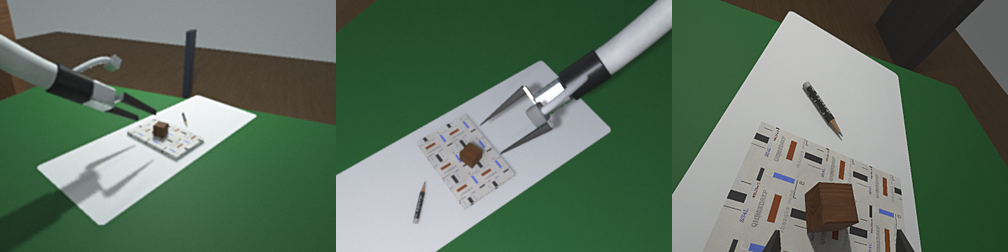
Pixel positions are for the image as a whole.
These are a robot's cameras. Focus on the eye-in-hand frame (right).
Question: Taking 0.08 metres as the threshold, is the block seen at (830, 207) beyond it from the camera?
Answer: Yes.

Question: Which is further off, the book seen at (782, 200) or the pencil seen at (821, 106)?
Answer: The pencil.

